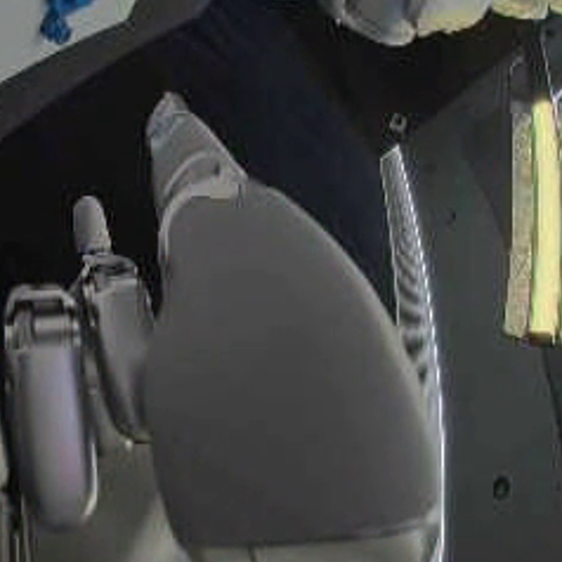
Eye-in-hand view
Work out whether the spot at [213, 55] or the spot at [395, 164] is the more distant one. Farther: the spot at [395, 164]
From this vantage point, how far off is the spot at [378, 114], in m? Estimated at 2.36m.
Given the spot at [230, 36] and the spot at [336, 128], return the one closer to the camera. The spot at [230, 36] is closest.
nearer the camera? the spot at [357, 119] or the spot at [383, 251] Closer: the spot at [383, 251]
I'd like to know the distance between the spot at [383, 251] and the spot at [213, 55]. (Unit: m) About 1.34m.
